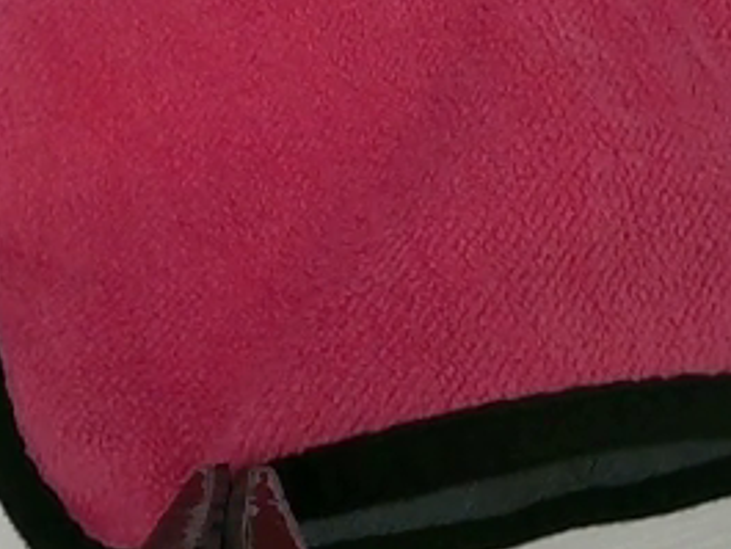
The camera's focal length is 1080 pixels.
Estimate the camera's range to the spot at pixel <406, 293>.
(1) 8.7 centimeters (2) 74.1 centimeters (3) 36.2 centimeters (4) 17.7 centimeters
4

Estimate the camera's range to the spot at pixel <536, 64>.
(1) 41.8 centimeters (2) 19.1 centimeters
2

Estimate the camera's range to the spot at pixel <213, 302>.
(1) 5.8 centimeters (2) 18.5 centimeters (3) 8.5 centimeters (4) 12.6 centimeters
2

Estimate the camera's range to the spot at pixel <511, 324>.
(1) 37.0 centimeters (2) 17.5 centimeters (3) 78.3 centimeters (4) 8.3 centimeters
2

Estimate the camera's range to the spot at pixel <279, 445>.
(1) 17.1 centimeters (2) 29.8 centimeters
1

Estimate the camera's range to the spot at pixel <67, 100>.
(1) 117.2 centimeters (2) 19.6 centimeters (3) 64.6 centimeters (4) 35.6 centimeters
2

